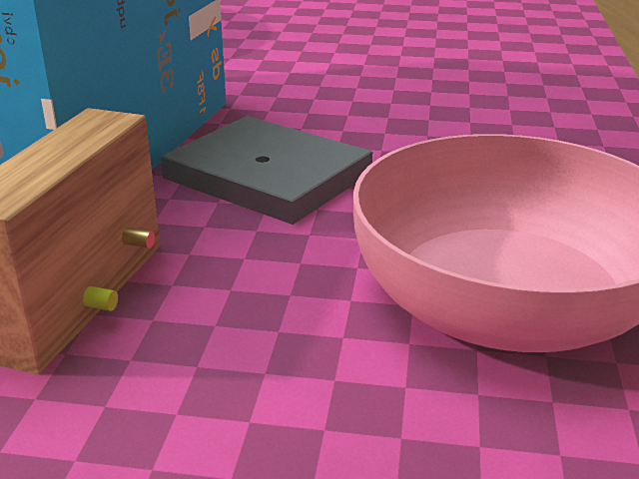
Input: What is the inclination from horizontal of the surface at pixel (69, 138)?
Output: about 0 degrees
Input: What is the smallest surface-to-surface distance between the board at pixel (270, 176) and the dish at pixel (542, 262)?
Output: about 33 mm
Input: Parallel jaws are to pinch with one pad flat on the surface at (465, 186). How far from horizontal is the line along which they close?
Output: about 28 degrees
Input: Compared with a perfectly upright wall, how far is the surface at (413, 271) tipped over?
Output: about 2 degrees
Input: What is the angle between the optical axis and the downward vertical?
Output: about 60 degrees
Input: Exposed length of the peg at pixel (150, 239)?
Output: about 8 mm
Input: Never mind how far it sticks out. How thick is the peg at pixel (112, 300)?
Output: about 6 mm
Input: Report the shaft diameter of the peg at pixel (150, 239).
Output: about 5 mm
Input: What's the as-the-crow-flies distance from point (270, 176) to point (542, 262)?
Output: about 102 mm
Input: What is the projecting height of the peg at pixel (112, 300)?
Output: about 8 mm
